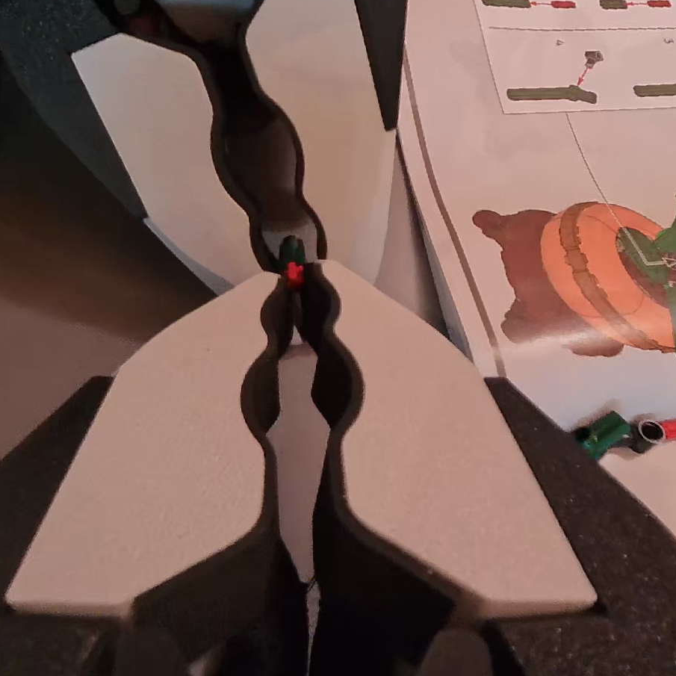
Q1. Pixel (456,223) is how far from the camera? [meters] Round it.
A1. 0.20 m

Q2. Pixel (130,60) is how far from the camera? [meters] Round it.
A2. 0.13 m

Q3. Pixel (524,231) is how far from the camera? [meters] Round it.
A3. 0.20 m

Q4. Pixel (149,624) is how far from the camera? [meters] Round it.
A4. 0.06 m

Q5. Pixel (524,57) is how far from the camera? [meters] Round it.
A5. 0.23 m

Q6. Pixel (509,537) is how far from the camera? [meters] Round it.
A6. 0.07 m

